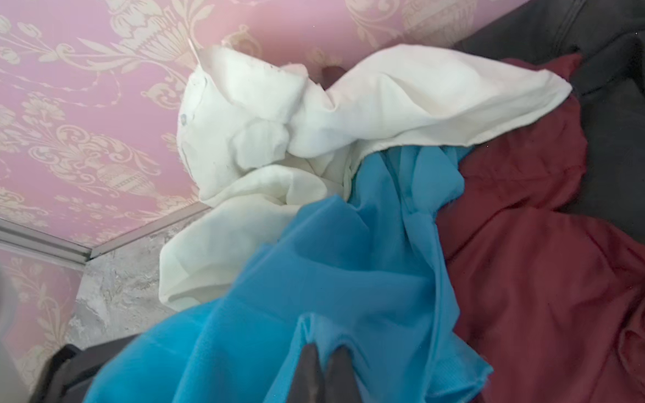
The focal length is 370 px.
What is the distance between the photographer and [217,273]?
1.220 feet

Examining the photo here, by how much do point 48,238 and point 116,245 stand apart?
0.15 m

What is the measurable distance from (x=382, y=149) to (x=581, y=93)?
193 mm

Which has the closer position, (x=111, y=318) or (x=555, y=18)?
(x=555, y=18)

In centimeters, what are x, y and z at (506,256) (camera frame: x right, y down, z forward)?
(14.5, 3.8, 30.1)

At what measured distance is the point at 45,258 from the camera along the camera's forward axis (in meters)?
0.81

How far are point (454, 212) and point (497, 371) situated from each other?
11.5 centimetres

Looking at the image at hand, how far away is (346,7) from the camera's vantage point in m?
0.38

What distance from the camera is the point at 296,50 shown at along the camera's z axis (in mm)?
422

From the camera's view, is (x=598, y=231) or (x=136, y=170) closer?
(x=598, y=231)

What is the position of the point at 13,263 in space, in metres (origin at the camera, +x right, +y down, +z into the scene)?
(-0.627, 0.113, 0.762)

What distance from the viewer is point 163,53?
0.41m

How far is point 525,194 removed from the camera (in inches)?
12.52

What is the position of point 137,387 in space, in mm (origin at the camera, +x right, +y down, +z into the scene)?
(-80, 74, 170)

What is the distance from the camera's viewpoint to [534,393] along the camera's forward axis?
0.924ft

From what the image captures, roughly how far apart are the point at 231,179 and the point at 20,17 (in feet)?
0.91

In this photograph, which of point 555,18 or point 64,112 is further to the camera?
point 64,112

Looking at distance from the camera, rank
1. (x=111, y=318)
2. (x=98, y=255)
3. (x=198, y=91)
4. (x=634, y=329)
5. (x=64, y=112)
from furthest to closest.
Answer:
(x=98, y=255) → (x=111, y=318) → (x=64, y=112) → (x=198, y=91) → (x=634, y=329)

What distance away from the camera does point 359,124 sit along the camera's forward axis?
0.35 m

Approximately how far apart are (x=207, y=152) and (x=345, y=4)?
0.21 m

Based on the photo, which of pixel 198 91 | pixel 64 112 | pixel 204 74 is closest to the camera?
pixel 204 74

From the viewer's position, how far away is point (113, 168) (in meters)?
0.61

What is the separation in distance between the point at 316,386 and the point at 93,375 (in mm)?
152
